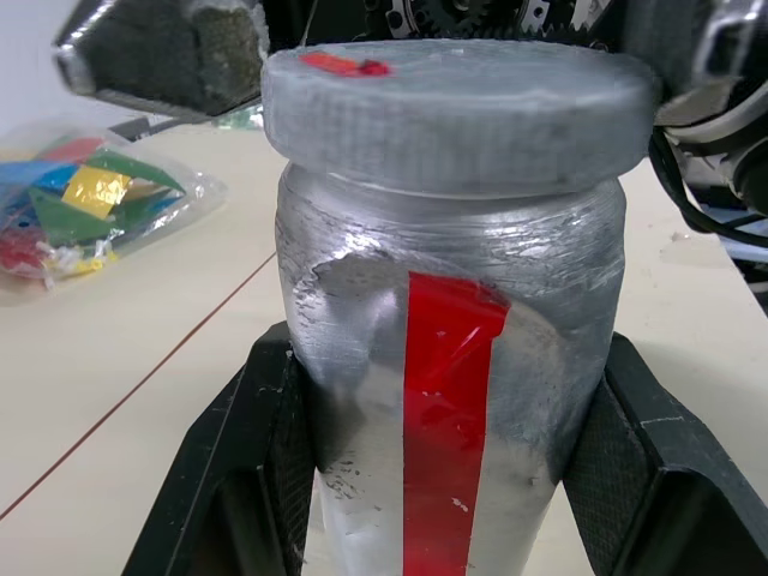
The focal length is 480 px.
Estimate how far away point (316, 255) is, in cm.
6.1
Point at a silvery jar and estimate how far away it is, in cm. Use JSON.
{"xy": [456, 360], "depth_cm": 5.9}
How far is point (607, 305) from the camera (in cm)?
6.3
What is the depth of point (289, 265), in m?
0.065
